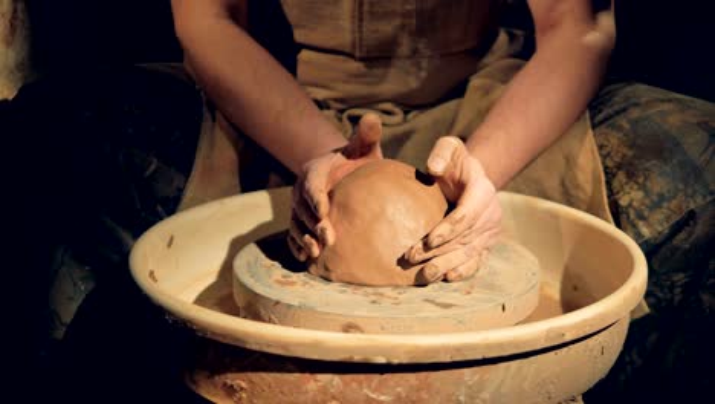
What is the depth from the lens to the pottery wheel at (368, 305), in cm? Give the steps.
Edges: (233, 280), (540, 284)
True span across the view: about 30.4 cm
Span in pixels = sqrt((540 - 233)^2 + (284 - 280)^2) = 307 px
Focal length: about 1380 px
Distance from the camera = focal length * true span / span in pixels = 1380 * 30.4 / 307 = 136.7 cm
